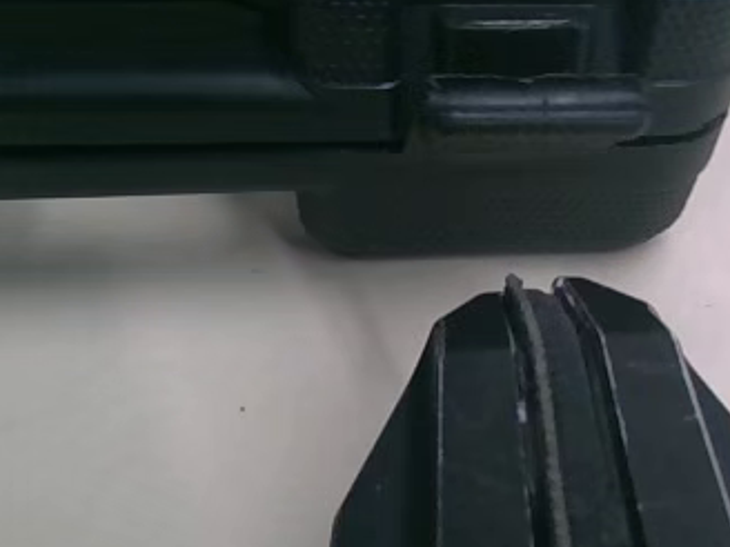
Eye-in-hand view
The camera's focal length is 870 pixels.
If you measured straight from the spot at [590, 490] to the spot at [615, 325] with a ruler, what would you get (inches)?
I get 0.7 inches.
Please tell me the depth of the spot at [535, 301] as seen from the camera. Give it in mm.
The spot at [535, 301] sits about 78 millimeters away.
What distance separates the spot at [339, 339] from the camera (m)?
I'd estimate 0.130 meters.
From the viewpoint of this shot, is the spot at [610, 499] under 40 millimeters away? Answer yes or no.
no
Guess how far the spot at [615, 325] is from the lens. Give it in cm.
It's about 7.3 centimeters away.
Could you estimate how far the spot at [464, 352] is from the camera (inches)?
About 2.8 inches from the camera.
